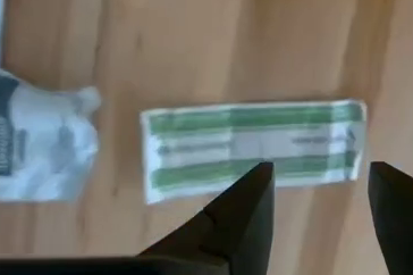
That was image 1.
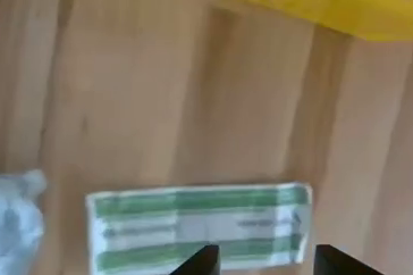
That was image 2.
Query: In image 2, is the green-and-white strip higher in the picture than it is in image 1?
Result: no
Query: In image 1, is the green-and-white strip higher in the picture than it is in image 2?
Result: yes
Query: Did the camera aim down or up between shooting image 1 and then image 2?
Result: up
